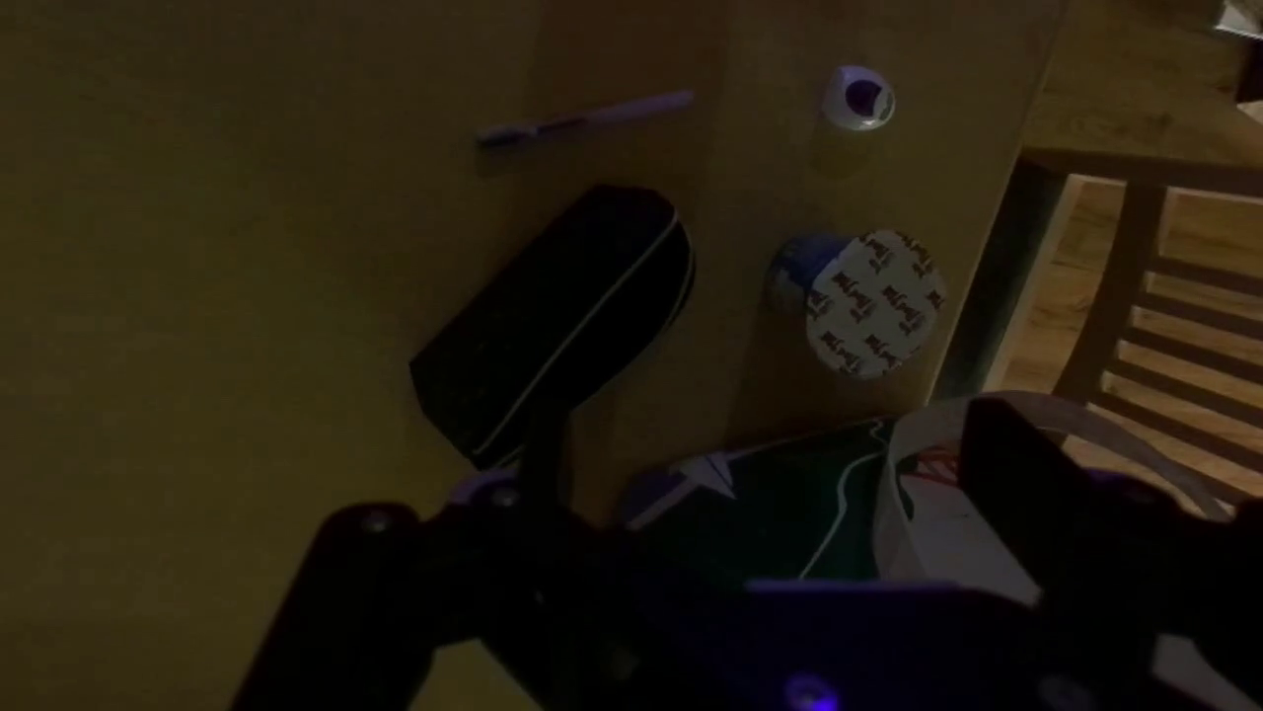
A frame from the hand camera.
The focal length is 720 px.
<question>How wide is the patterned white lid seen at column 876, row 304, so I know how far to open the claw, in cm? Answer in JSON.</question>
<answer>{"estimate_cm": 9.4}</answer>
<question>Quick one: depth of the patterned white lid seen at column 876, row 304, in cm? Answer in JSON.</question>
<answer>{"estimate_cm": 45.9}</answer>
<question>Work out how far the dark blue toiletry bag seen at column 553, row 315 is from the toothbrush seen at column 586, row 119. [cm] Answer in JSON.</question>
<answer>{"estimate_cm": 14.7}</answer>
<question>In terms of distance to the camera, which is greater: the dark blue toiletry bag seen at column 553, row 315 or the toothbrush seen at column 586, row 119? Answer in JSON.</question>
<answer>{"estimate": "toothbrush"}</answer>
